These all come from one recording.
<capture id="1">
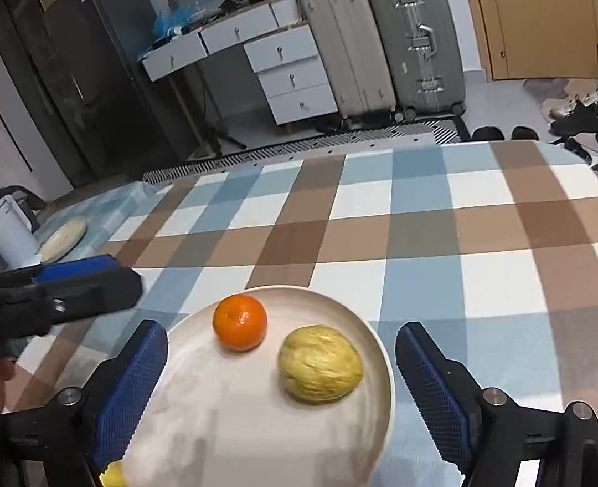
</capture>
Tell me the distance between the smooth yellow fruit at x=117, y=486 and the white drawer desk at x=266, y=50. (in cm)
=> About 204.9 centimetres.
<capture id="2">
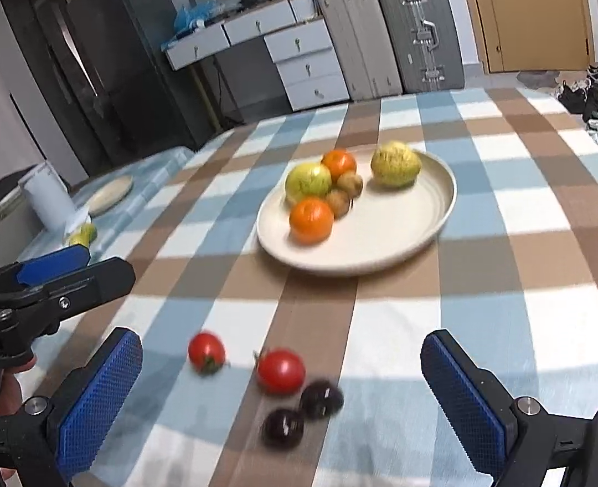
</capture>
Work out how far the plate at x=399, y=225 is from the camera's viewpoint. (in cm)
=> About 35.2 centimetres.
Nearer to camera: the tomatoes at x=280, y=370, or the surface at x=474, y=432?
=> The surface at x=474, y=432.
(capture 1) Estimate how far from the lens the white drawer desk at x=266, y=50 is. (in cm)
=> About 175.7 centimetres.
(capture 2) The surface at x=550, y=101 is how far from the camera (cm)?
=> About 47.6 centimetres.
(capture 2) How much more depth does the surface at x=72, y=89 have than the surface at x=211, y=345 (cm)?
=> About 217.6 centimetres.
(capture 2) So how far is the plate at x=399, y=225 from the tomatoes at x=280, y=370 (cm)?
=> About 20.2 centimetres.
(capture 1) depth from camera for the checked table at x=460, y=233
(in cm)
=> About 32.8 centimetres.
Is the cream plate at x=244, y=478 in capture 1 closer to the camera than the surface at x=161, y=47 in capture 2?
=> Yep.
